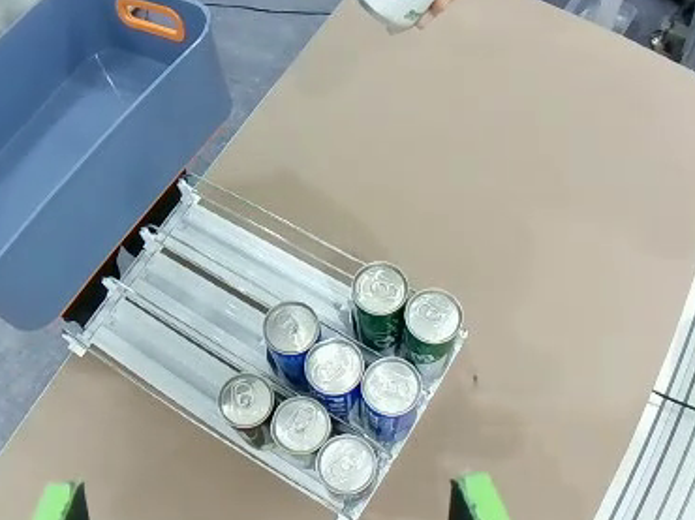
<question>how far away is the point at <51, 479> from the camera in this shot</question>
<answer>67.2 cm</answer>
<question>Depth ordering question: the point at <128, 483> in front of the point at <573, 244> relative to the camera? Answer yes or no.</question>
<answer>yes</answer>
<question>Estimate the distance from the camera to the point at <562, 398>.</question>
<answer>70.0 cm</answer>
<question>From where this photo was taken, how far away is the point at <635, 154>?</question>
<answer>83.0 cm</answer>
